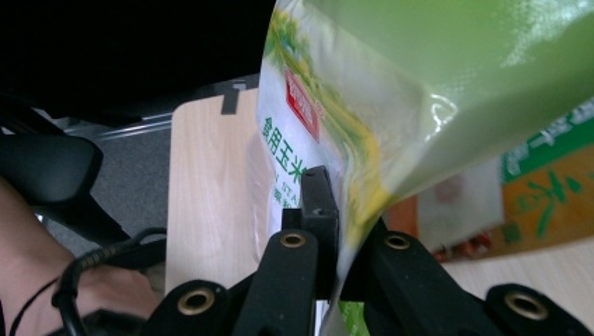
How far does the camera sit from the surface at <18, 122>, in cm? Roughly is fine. 108 centimeters
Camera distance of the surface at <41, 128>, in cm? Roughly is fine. 115 centimeters
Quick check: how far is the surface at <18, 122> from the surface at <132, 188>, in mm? 456 millimeters
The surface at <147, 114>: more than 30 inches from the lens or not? Yes
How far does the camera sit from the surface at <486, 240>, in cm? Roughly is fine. 23 centimeters
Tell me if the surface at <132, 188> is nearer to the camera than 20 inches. No
